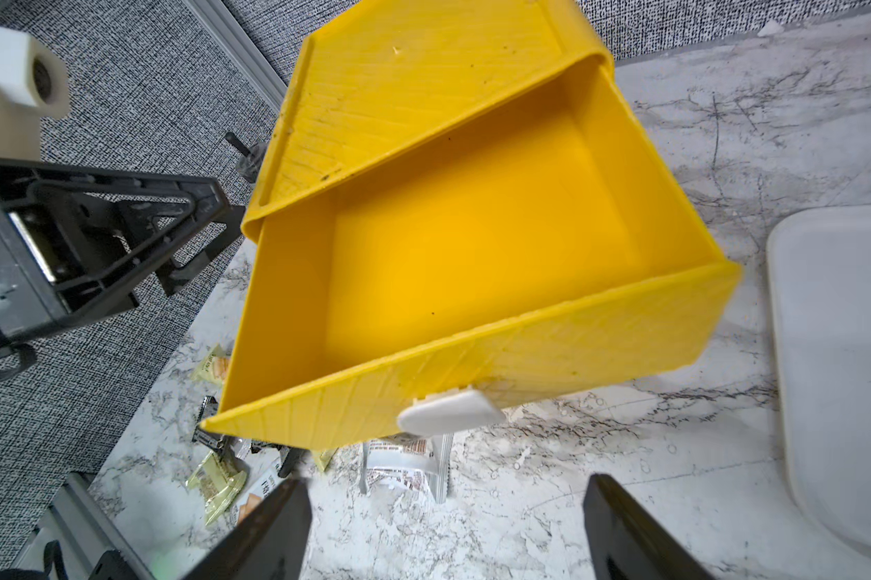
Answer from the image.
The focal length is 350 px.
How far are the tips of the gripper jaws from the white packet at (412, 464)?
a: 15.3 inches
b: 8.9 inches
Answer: b
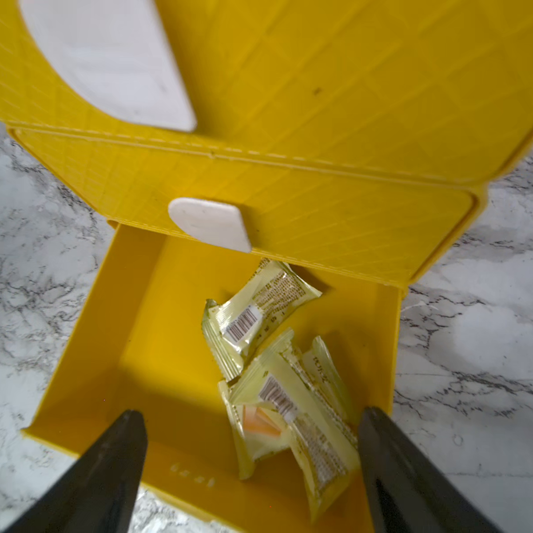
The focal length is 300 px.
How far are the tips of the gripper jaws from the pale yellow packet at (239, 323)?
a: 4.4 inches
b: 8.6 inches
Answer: a
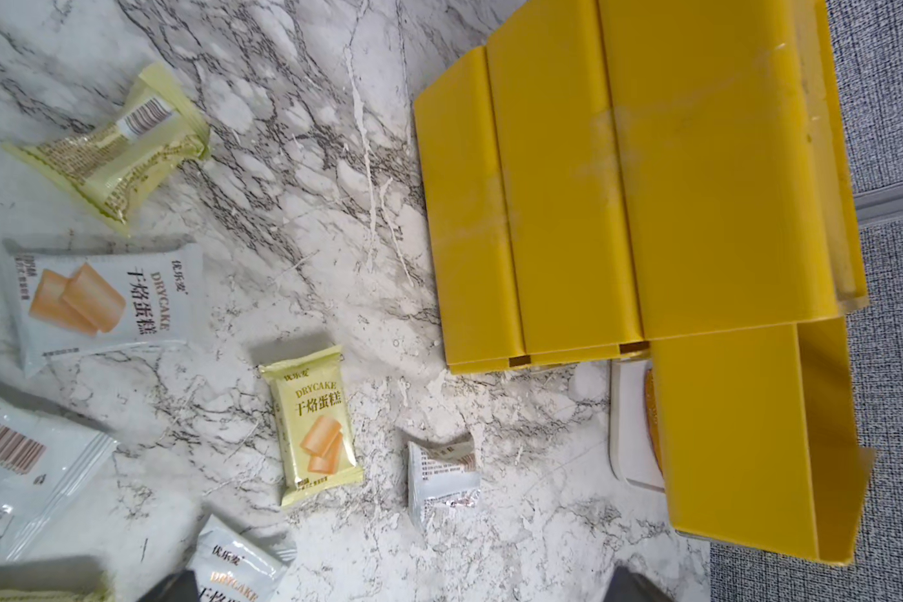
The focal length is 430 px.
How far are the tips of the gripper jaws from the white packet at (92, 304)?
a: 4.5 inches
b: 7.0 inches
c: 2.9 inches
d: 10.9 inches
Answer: b
